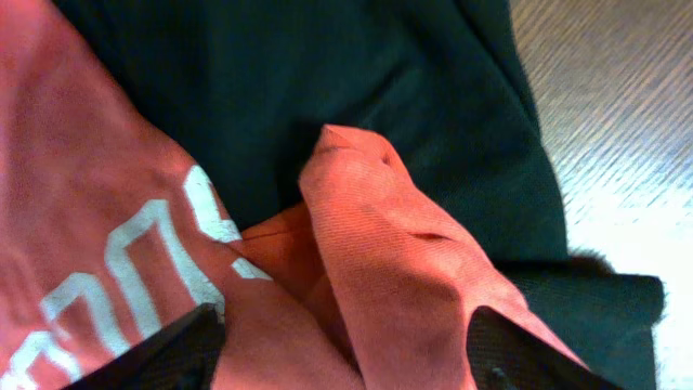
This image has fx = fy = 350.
Prompt: Going sideways, which direction moves the gripper toward the long black garment at pixel <239, 72>: right or left?
Response: left

Prompt: The fabric at pixel <348, 288> is where the long black garment at pixel <239, 72> has to end up. Which way does it move, left or right?
Response: right

Prompt: In image coordinates, must the long black garment at pixel <239, 72> move up or down to reach the fabric at pixel <348, 288>?
Response: down

